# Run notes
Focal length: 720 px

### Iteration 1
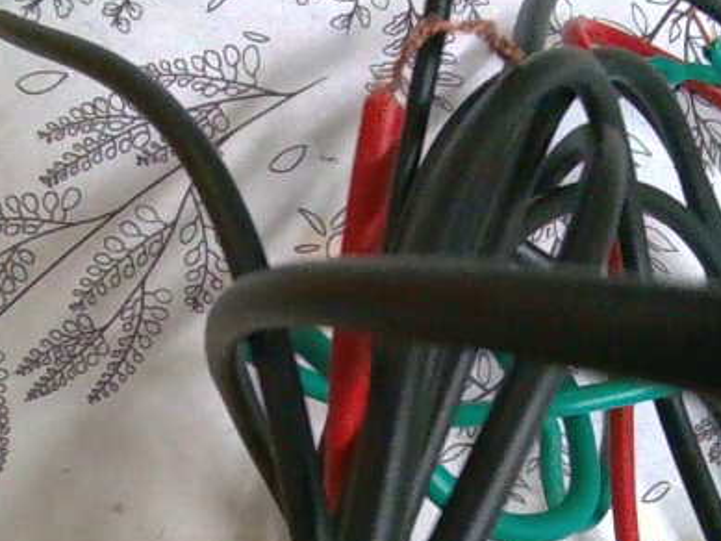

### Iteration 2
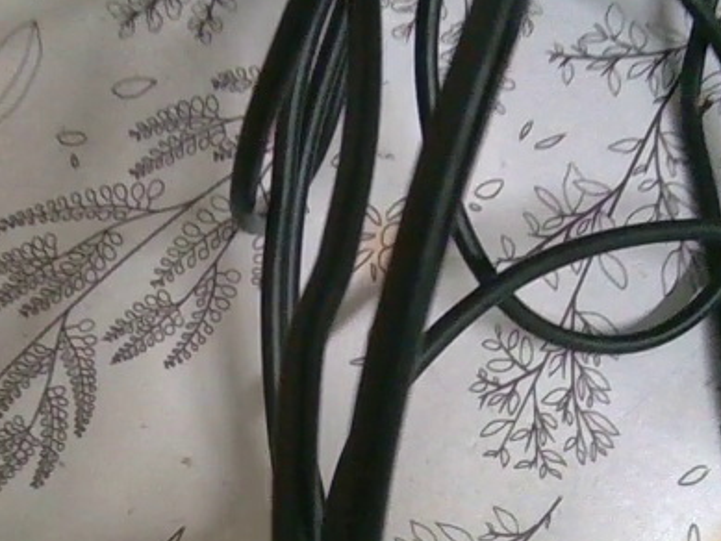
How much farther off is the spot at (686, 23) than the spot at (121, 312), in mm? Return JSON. {"answer_mm": 28}
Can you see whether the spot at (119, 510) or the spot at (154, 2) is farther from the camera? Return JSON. {"answer": "spot at (154, 2)"}
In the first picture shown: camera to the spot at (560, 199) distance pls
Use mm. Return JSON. {"answer_mm": 94}
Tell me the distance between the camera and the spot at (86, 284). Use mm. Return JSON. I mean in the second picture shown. {"answer_mm": 109}
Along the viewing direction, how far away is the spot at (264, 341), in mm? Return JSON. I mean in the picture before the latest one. {"answer_mm": 64}
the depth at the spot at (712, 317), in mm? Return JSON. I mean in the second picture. {"answer_mm": 120}
